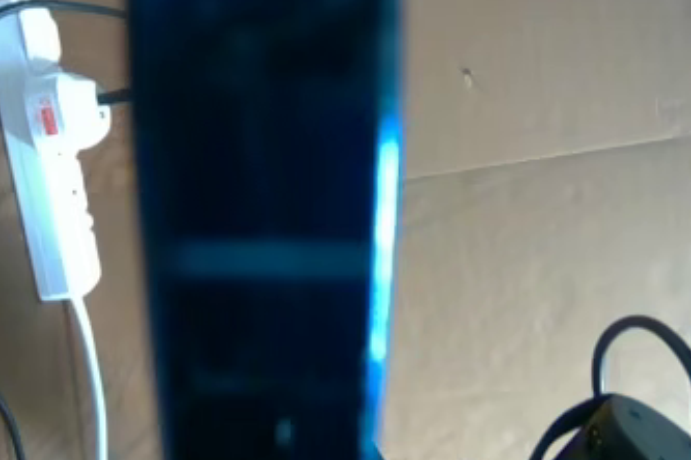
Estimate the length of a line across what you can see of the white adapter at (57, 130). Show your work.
Physical span ≈ 19.6 cm
Edge pixels: (30, 9), (92, 288)
Span in the image = √((92 − 30)² + (288 − 9)²) = 286 px
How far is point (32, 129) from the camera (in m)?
0.425
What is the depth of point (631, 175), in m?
0.807
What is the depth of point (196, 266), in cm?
4.9
